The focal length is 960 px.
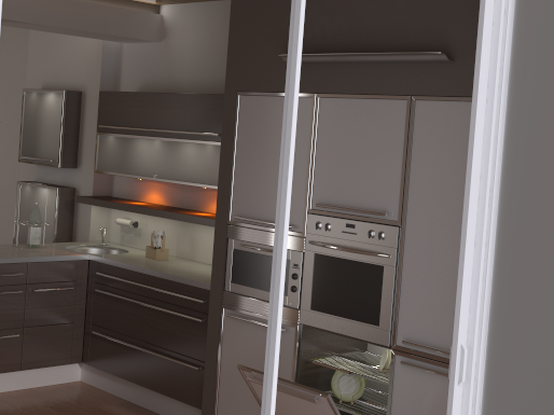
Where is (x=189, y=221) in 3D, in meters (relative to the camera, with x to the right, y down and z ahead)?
(-0.57, 0.09, 6.20)

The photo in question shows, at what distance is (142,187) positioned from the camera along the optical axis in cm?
700

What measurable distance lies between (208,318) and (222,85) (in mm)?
1667

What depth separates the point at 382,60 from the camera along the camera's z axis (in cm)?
470

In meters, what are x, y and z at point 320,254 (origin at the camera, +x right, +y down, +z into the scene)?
(0.22, 0.25, 5.04)

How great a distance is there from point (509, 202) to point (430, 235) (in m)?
0.80

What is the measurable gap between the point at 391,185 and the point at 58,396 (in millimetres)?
2847

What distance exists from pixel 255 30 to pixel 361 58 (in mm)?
838

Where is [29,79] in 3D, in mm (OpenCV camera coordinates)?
(-2057, -1067, 7788)

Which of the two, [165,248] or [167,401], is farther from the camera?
[165,248]

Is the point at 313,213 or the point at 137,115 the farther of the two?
the point at 137,115

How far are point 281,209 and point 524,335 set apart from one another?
1.53 m

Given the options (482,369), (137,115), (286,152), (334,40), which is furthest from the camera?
(137,115)

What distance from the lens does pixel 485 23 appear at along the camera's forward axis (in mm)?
3688

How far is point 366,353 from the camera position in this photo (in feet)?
18.1

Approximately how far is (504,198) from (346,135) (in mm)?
1286

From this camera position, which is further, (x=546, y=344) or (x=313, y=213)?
(x=313, y=213)

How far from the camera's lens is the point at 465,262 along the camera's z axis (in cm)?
375

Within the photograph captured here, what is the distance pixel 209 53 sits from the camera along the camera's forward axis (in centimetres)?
650

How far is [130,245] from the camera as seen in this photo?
7091 millimetres

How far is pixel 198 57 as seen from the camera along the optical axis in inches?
259

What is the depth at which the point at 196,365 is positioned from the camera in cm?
576

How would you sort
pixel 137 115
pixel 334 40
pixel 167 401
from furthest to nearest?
pixel 137 115 → pixel 167 401 → pixel 334 40
